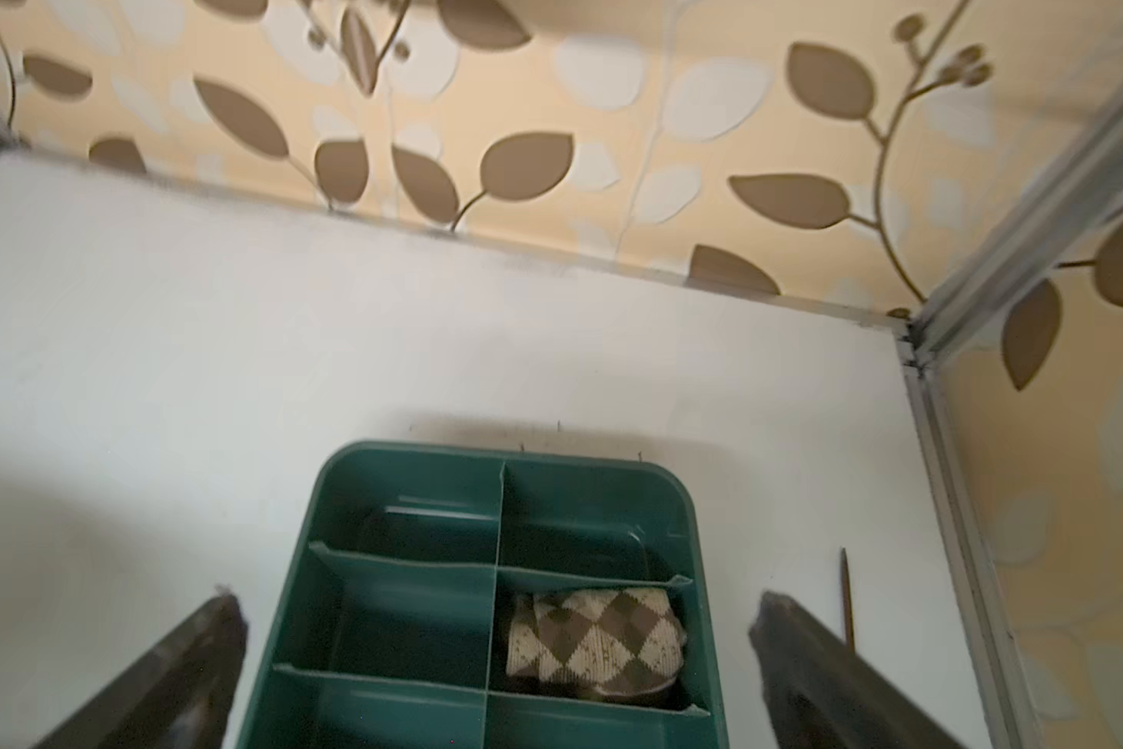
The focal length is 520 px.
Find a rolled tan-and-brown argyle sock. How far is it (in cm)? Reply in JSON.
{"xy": [596, 643], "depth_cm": 28.5}
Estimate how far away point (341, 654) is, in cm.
34.5
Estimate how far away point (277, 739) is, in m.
0.279
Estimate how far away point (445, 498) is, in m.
0.392
